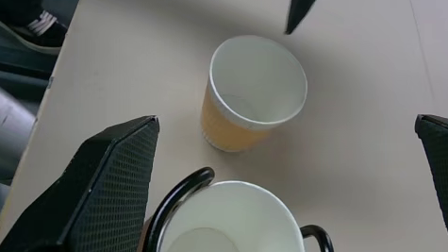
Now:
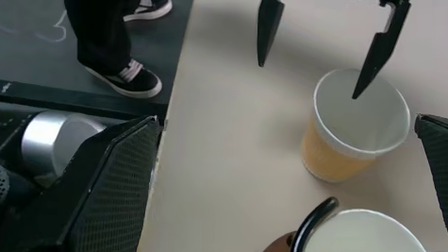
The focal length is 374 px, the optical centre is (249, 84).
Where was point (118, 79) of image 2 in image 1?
[26, 32]
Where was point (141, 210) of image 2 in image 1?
on the gripper
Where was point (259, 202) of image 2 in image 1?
hidden
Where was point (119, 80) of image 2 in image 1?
[27, 33]
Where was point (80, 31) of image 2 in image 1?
out of view
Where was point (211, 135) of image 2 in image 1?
[102, 96]
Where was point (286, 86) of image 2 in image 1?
[191, 50]
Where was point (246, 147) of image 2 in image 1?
[140, 111]
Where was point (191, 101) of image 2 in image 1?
[83, 58]
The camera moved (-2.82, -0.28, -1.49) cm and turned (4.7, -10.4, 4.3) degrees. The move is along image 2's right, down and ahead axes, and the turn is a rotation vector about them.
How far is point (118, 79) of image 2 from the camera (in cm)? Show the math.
Same point in image 1: (26, 32)
Lens distortion: small
Corrected for the turn = (26, 32) rotated by (-4.7, 10.4, -4.3) degrees = (109, 79)
Parallax in x = 109 - 118 = -9 px, too small to triangulate
Depth by eye: about 117.3 cm
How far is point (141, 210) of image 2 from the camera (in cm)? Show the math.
Same point in image 1: it moves with the camera, so can't triangulate
Depth by eye: about 8.6 cm
